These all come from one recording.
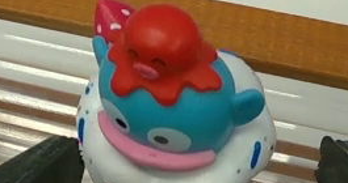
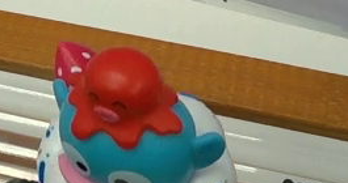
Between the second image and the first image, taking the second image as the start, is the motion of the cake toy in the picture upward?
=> Yes
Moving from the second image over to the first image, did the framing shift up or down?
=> Down
